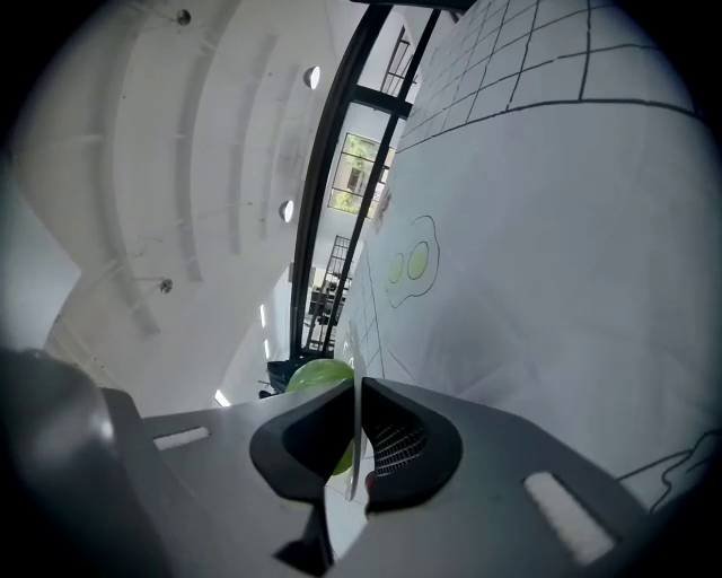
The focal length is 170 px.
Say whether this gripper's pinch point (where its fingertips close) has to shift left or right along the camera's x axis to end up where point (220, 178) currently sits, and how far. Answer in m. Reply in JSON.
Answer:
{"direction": "left", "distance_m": 2.793}

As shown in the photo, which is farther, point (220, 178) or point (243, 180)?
point (243, 180)

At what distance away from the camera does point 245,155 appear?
2757 millimetres

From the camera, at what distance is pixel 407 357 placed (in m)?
0.176

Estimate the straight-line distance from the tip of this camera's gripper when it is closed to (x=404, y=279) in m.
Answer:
0.155

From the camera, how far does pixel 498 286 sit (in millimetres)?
91

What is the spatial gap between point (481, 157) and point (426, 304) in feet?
0.494

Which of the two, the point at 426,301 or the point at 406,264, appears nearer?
the point at 426,301

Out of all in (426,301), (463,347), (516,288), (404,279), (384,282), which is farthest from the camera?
(384,282)

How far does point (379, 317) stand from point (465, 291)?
0.605 ft

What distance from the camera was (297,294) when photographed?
0.829 meters

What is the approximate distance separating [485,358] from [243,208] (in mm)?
4858

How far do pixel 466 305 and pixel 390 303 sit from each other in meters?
0.148

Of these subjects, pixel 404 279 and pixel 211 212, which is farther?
pixel 211 212

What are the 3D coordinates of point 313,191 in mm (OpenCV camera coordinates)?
(-183, -373, 575)

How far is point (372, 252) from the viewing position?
1.501ft

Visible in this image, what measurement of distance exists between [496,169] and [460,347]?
14.0 cm

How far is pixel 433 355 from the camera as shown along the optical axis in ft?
0.450

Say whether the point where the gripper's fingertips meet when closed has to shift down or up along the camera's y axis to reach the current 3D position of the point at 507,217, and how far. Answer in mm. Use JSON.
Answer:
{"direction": "up", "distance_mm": 102}

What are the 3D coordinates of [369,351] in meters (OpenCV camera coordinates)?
(0.013, 0.109, 0.300)

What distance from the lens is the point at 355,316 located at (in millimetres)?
477

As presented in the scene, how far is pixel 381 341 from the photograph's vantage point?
25.8 centimetres

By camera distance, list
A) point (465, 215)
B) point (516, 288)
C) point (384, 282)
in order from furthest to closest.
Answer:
point (384, 282) > point (465, 215) > point (516, 288)

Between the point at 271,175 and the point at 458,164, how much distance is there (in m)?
5.399

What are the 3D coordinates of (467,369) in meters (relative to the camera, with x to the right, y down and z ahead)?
(0.071, 0.053, 0.099)

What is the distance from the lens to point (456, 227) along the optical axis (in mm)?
142

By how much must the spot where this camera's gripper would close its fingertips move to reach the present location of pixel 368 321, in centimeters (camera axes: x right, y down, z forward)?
(2.0, 1.0, 24.6)
